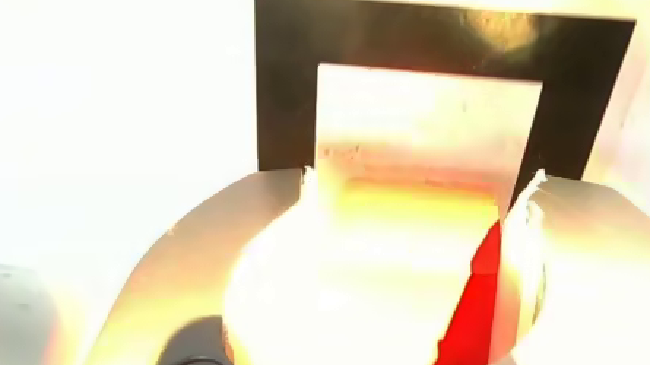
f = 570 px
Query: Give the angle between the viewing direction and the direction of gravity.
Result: 31°
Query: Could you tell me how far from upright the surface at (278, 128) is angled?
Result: 90°
